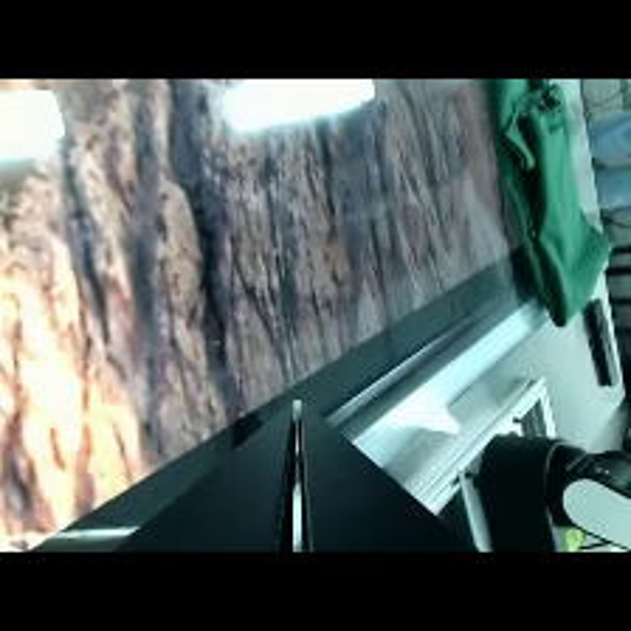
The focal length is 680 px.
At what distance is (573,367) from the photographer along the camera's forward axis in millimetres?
1000

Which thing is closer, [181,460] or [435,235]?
[181,460]

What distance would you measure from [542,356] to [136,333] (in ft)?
2.128

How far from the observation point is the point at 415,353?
697 mm

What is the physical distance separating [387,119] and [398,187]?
66mm

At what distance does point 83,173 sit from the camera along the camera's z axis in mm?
411

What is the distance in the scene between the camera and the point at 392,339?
669 millimetres

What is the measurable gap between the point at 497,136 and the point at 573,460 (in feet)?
1.327

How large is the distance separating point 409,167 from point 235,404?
0.329m

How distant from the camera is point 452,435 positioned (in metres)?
0.732

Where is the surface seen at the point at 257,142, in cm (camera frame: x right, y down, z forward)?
(-2.8, -14.3, 52.5)

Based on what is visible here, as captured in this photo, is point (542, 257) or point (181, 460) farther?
point (542, 257)

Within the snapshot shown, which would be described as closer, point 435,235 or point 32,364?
point 32,364

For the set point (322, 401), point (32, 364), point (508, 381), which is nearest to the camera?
point (32, 364)

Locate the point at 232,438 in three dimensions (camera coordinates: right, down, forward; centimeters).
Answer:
(-4.6, 8.4, 50.7)

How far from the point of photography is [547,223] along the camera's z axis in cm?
87.8

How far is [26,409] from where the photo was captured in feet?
1.268

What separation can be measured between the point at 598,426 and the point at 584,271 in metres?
0.259

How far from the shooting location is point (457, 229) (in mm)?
766

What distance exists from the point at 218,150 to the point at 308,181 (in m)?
0.104

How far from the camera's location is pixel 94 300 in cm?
41.9

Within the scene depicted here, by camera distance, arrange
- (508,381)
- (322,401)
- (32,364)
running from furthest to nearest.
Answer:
(508,381) > (322,401) > (32,364)

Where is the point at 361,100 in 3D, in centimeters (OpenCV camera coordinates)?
(6.3, -21.1, 62.8)
